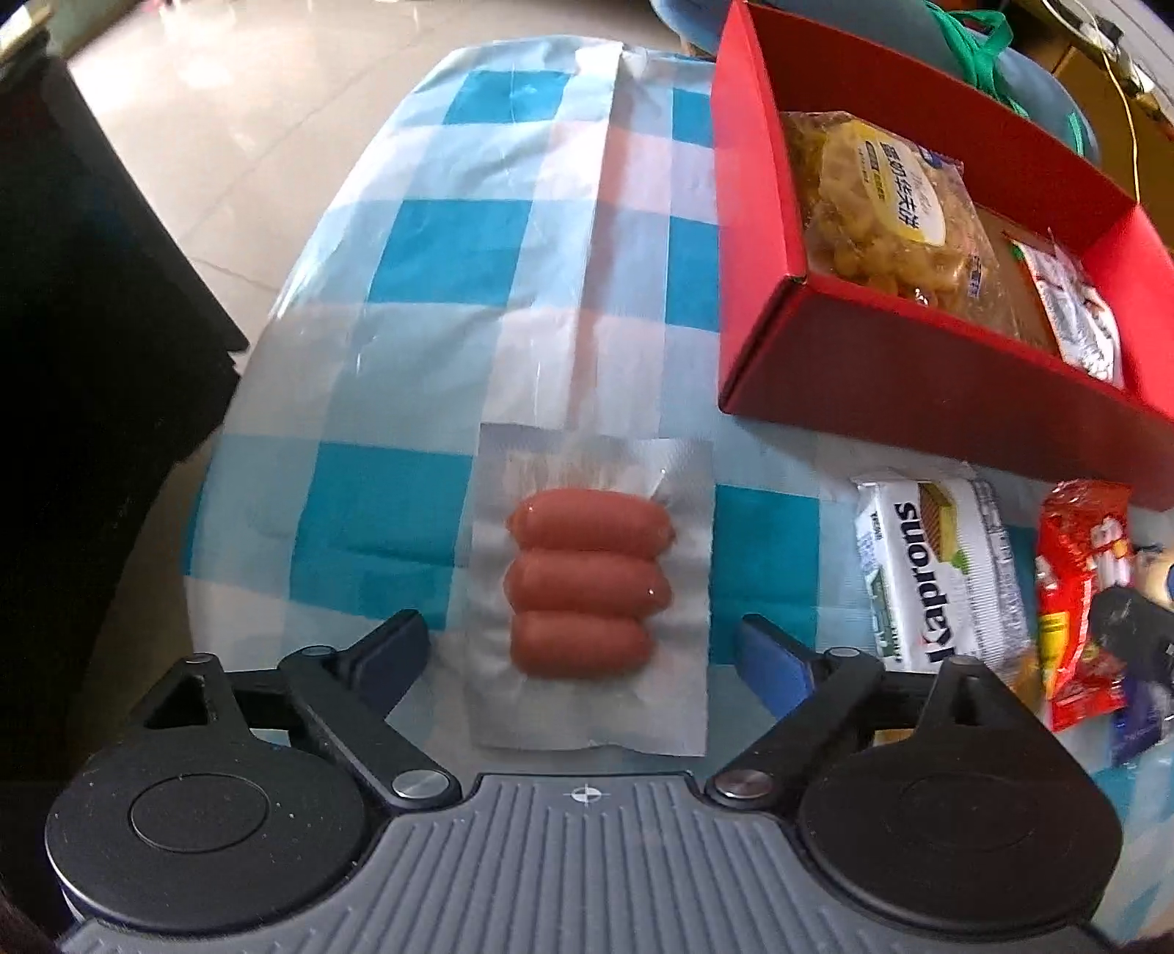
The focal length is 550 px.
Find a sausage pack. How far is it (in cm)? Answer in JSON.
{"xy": [588, 531], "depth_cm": 14.6}
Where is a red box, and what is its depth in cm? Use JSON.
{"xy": [825, 352], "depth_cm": 12.6}
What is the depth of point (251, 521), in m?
0.159
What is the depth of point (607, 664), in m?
0.141
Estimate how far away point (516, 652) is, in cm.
14.3
